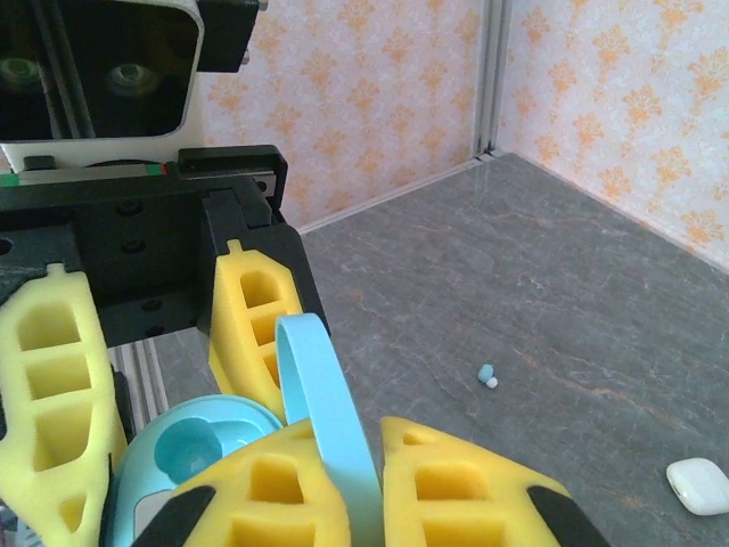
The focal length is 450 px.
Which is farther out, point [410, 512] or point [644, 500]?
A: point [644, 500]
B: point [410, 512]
A
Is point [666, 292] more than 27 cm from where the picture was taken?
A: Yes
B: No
A
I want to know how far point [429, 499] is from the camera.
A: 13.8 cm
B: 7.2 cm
B
